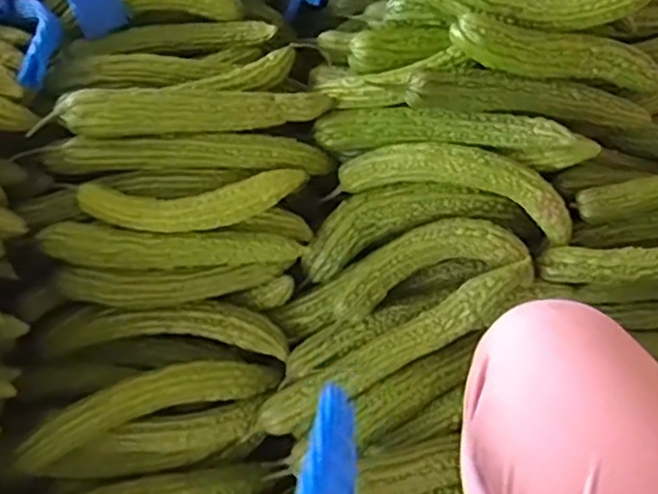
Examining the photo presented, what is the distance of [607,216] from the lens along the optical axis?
70.8 cm

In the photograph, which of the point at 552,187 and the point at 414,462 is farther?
the point at 552,187

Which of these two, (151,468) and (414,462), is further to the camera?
(151,468)

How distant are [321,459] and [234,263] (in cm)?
30.0

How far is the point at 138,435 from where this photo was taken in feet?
2.365

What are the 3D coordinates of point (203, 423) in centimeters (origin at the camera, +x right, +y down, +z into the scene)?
(-13.0, 18.0, 72.7)

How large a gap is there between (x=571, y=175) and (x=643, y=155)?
0.125 meters

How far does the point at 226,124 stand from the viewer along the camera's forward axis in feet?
2.283

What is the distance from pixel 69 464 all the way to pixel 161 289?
0.196 metres

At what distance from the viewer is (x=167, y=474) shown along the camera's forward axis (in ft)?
2.417

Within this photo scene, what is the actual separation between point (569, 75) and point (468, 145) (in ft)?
0.425

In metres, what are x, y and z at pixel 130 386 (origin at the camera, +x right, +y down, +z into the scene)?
(-0.198, 0.138, 0.701)

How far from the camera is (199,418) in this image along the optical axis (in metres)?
0.728

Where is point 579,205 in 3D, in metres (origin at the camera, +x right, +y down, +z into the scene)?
(0.262, -0.045, 0.711)

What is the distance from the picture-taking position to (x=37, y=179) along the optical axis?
750 mm

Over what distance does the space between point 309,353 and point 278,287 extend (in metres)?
0.076

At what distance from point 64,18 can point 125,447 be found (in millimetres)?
475

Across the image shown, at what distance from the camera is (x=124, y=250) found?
2.297ft

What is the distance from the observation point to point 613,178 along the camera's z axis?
2.504 feet

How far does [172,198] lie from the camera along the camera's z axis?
729mm
